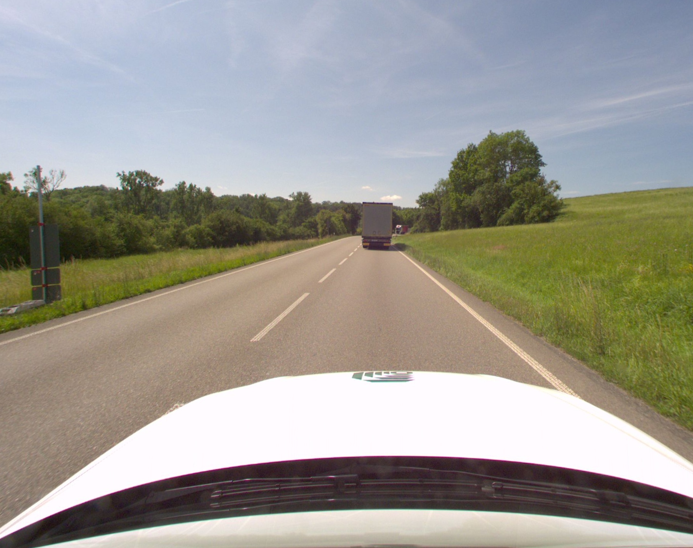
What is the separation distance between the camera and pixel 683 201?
40600 mm

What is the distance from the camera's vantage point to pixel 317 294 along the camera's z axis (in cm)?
911

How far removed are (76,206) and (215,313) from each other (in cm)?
4183

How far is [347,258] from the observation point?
20.0 meters

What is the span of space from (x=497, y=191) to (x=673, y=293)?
61159 mm

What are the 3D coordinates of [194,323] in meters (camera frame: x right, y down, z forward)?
(-2.48, 0.78, 6.52)

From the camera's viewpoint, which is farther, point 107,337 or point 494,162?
point 494,162

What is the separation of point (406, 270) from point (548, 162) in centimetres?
7278

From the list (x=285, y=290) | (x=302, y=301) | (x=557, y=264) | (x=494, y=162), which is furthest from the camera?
(x=494, y=162)

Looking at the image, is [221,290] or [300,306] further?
[221,290]

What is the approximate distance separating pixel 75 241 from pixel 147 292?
3531 cm

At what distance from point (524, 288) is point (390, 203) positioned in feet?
70.4

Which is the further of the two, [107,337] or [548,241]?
[548,241]

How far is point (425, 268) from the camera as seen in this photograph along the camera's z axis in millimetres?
15075

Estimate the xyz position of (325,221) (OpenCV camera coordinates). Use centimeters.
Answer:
(-351, -953, 6710)

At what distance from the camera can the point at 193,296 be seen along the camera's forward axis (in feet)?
30.3

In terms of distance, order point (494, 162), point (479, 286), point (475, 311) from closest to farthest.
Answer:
point (475, 311) → point (479, 286) → point (494, 162)

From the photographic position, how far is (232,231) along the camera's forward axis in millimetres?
75391

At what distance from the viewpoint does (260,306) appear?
7.82m

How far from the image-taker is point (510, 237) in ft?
88.1

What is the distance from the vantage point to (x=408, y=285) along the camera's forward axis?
1021cm

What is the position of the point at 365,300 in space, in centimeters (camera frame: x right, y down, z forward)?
(45, 54, 820)

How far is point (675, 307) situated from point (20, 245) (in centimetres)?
4405
